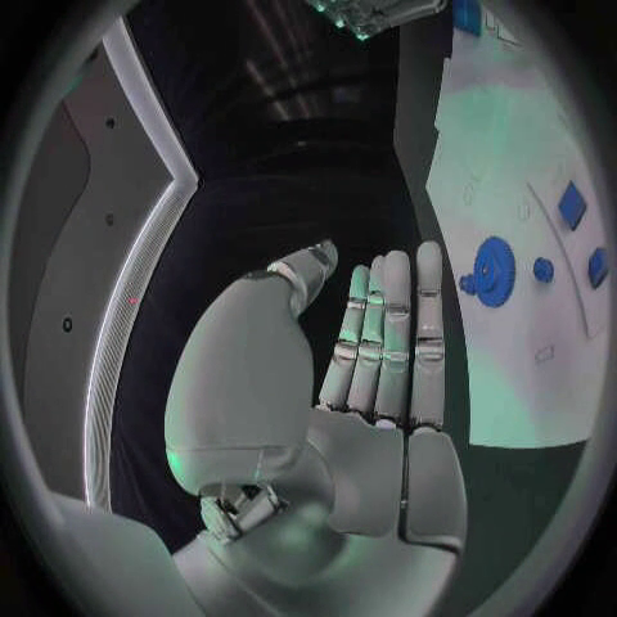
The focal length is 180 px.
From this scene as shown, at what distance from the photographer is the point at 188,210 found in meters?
1.09

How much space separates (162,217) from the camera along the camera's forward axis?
0.94m

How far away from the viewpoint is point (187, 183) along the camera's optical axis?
107.3cm

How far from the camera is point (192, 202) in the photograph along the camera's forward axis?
44.27 inches

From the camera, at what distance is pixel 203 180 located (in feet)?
4.01

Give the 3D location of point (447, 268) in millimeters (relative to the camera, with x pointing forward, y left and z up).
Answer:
(245, -239, 57)

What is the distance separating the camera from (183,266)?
855 millimetres

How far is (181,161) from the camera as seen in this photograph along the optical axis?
0.99 m

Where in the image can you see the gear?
(492, 266)

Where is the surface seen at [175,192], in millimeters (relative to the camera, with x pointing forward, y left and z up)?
(999, 1051, 726)

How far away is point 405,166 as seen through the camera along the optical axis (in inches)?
18.15
